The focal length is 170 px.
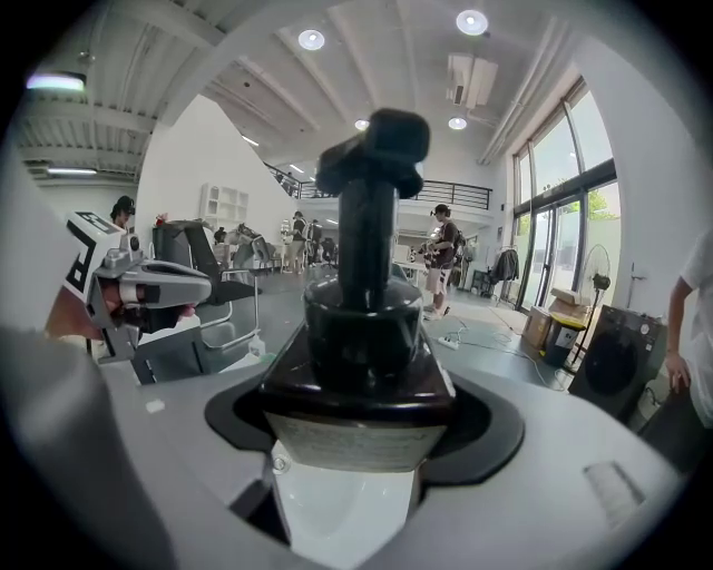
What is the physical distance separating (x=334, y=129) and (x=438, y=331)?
314.59 inches

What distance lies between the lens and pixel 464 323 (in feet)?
7.517

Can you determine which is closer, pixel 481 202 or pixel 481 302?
pixel 481 302

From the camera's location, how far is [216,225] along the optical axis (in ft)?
8.565

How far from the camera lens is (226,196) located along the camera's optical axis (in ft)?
8.855

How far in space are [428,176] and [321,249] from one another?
15.738ft

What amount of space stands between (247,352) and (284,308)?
38.41 inches

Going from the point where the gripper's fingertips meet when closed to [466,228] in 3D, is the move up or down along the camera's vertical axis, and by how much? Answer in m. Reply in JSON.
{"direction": "up", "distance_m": 2.058}

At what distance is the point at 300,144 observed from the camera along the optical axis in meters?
6.169

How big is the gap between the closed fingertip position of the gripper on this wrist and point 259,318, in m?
2.056

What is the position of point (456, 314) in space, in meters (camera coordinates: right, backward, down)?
(1.690, -2.659, 0.580)

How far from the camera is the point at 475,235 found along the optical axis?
5644 millimetres

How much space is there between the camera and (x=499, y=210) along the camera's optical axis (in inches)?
158.63

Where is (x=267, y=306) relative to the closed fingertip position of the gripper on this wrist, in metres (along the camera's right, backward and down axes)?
(-1.254, -2.040, 0.301)

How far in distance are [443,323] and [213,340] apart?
276.0 cm

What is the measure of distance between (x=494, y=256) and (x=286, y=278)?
5.931 m

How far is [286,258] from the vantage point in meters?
4.710

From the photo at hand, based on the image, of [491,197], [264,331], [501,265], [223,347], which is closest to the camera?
[223,347]

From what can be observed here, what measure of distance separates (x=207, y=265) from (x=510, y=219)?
6255mm

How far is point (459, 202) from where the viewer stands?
197.73 inches

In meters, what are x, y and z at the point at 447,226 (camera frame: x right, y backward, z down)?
(1.222, -2.112, -0.758)

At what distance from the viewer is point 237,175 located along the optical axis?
286.9 cm

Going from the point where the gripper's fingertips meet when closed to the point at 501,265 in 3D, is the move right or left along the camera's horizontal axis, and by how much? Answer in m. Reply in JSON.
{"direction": "right", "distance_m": 3.468}

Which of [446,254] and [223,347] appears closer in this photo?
[223,347]

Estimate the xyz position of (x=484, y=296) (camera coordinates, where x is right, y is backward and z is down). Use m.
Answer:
(3.694, -4.291, 0.459)

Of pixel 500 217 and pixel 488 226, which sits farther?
pixel 488 226

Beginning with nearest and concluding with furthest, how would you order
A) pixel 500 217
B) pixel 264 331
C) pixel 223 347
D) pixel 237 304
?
pixel 223 347
pixel 264 331
pixel 237 304
pixel 500 217
